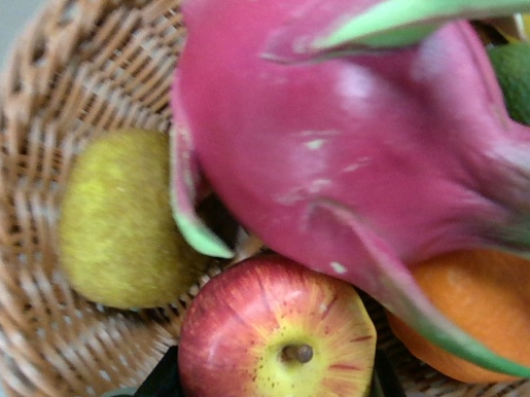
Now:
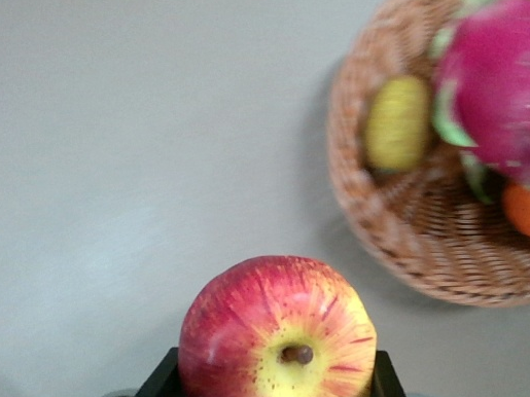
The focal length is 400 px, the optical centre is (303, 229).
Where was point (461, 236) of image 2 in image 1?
hidden
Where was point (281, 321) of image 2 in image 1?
moved
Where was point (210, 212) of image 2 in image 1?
out of view
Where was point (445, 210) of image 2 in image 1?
hidden
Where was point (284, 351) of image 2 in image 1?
moved
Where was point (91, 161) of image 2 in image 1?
out of view
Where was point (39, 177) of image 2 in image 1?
out of view
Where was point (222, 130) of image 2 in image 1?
out of view
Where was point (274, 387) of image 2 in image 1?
moved
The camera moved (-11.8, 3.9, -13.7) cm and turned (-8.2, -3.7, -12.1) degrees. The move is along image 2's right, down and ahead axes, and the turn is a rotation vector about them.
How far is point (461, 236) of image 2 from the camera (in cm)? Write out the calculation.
In image 1: hidden, so can't triangulate
Depth ≈ 32.4 cm
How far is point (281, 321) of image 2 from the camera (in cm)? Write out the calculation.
In image 1: it moved, so can't triangulate
Depth ≈ 12.8 cm
